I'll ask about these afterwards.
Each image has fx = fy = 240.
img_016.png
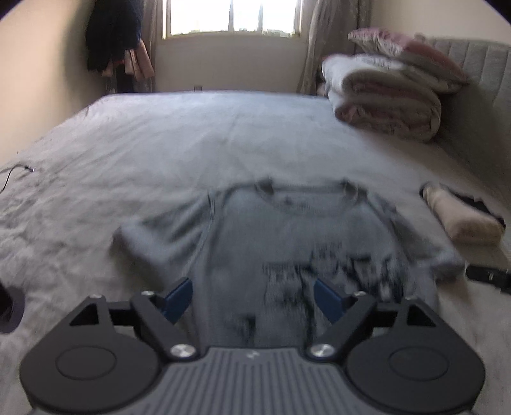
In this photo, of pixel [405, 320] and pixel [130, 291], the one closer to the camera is pixel [405, 320].
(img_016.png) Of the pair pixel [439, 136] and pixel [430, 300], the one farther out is pixel [439, 136].
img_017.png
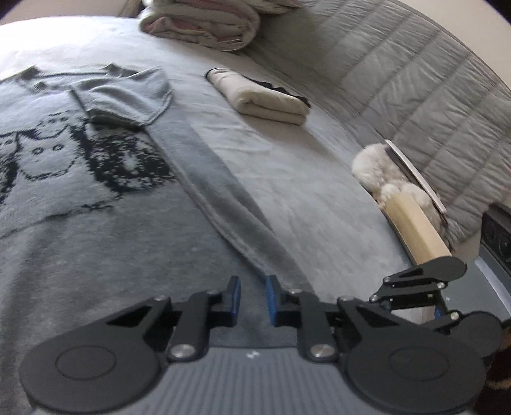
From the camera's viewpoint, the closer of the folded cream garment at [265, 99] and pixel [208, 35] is the folded cream garment at [265, 99].
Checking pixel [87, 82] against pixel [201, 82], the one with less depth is pixel [87, 82].
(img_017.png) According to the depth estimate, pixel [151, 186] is 19.2 cm from the camera.
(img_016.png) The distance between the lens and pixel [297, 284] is 27.3 cm.
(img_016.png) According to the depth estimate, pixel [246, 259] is 30.0 cm from the camera.
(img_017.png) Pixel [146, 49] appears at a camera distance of 45.2 cm.
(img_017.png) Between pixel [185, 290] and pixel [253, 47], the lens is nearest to pixel [185, 290].
